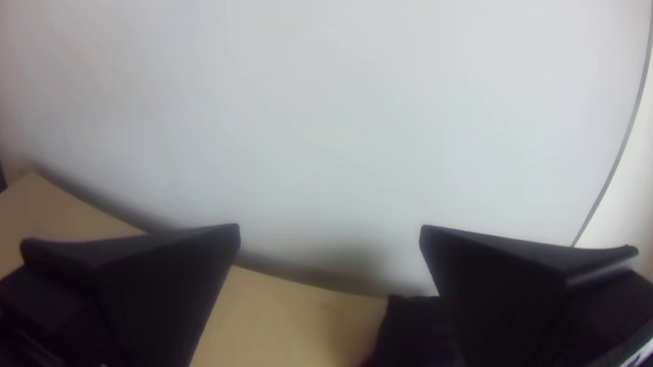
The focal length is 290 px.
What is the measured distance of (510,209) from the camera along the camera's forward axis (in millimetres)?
526

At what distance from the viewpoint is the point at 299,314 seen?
1.500ft

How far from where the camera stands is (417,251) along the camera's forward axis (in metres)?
0.604

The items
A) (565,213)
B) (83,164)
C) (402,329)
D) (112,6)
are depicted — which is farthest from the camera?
(83,164)

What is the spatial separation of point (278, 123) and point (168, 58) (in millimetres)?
255

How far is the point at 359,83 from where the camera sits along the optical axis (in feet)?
1.472

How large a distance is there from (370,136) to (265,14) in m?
0.271

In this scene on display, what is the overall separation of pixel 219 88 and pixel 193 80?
0.057m

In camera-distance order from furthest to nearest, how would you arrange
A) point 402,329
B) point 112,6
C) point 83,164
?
point 83,164 > point 112,6 > point 402,329

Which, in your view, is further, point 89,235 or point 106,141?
point 106,141

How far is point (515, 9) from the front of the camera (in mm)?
344

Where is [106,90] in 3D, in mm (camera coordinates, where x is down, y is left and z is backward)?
(-198, 505, -506)

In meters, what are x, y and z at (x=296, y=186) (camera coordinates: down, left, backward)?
(0.005, 0.057, -0.557)

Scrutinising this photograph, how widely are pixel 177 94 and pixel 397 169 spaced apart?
0.439 metres

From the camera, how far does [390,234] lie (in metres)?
0.587

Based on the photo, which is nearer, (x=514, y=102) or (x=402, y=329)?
(x=402, y=329)

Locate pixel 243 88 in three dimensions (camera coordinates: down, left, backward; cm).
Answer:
(-16.2, 14.5, -47.4)

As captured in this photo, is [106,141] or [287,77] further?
[106,141]

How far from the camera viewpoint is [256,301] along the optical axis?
18.17 inches

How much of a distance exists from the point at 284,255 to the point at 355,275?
0.168 m

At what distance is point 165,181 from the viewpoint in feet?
1.961

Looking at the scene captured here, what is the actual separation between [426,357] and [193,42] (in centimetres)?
60.8

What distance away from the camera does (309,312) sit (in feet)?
1.522
